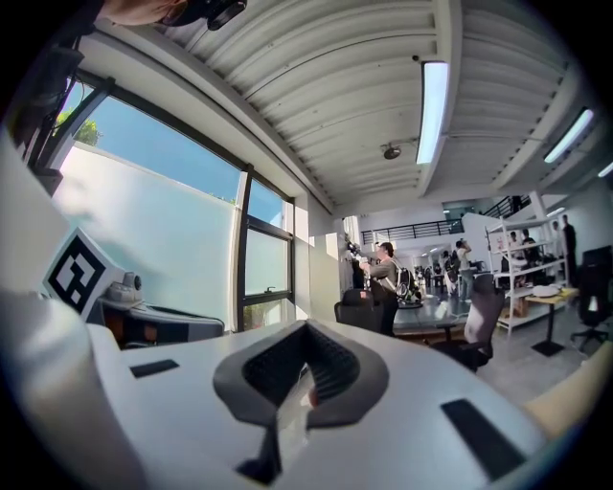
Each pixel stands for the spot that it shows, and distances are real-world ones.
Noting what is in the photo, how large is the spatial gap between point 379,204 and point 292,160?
6.398ft

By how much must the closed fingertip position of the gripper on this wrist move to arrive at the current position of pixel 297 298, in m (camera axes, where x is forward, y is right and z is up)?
(1.846, -0.132, -0.657)

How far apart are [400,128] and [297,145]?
1.26 metres

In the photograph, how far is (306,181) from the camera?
6.598 ft

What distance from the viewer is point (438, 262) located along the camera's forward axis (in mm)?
4258

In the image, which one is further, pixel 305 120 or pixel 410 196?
pixel 410 196

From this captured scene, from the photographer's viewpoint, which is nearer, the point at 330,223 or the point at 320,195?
the point at 320,195

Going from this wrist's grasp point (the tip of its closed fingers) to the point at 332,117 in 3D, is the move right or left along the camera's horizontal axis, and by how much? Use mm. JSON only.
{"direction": "right", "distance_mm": 272}

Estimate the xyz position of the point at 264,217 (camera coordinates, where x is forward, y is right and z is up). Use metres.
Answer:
(1.799, -0.547, 0.381)

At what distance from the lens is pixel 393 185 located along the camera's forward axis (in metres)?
2.30

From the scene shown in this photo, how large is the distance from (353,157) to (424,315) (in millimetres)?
3361

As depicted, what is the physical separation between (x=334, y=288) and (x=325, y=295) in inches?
6.12

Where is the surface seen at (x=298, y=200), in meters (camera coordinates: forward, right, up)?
(2.233, -0.143, 0.746)

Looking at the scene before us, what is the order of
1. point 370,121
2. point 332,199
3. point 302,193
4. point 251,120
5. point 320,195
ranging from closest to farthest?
point 251,120, point 370,121, point 302,193, point 320,195, point 332,199

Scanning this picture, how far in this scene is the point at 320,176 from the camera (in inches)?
86.26

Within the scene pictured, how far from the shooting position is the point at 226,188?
4.278ft

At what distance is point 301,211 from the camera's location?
7.121ft

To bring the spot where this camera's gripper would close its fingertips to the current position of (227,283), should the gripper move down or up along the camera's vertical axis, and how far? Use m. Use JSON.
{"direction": "down", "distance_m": 0.289}

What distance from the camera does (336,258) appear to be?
5.870ft

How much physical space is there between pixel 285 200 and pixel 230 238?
3.804 feet

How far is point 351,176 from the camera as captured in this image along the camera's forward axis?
216.5 centimetres

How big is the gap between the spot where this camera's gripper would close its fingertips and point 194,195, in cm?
140.4

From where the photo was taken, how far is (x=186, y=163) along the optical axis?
0.92 m

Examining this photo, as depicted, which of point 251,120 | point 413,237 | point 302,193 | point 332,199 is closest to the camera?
point 251,120

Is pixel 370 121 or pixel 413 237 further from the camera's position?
pixel 413 237

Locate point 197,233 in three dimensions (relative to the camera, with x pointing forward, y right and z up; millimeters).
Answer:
(1032, -910, 111)

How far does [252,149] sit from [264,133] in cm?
21.1
